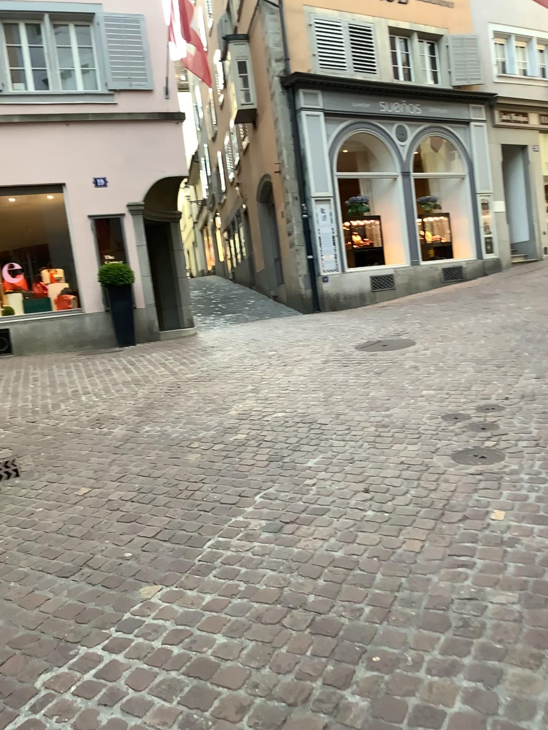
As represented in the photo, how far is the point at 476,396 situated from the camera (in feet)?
15.3

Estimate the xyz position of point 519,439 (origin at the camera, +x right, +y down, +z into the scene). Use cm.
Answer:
(149, 50, 367)

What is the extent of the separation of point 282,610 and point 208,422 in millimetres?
2657

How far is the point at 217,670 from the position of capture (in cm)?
197

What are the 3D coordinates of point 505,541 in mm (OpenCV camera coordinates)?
(952, 758, 2492)

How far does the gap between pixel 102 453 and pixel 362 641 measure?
2802mm

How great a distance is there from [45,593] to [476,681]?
69.4 inches

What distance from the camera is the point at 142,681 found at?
197 centimetres

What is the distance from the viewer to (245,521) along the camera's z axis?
9.91ft

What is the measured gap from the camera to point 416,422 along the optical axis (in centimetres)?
423

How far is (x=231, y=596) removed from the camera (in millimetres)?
2389

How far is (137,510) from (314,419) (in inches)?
66.2

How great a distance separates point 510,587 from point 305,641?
76 centimetres

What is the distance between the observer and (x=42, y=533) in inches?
125

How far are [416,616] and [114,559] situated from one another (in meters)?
1.42

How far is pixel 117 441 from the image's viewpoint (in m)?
4.58

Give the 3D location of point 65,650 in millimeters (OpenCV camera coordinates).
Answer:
(-743, 1053, 2184)

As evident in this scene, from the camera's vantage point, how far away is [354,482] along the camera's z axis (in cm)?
334
